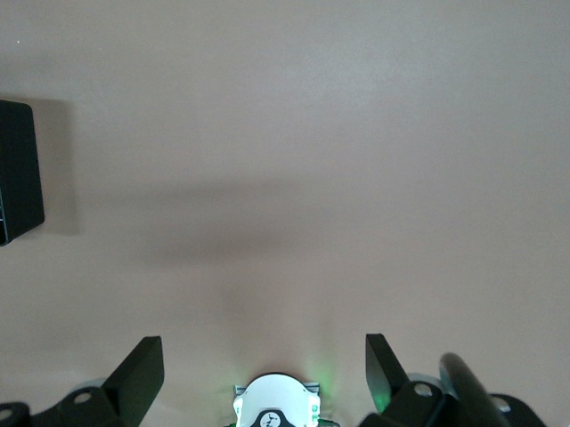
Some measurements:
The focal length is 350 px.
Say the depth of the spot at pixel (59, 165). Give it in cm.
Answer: Roughly 63.1 centimeters.
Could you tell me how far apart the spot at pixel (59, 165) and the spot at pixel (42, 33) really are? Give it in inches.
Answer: Roughly 8.7 inches.
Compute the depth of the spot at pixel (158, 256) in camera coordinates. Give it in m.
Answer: Roughly 0.675 meters.
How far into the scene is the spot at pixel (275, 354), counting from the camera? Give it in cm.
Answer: Roughly 72.8 centimeters.
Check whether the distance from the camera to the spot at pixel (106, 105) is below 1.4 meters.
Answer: Yep.
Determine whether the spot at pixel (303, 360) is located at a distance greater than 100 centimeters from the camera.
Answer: Nope.
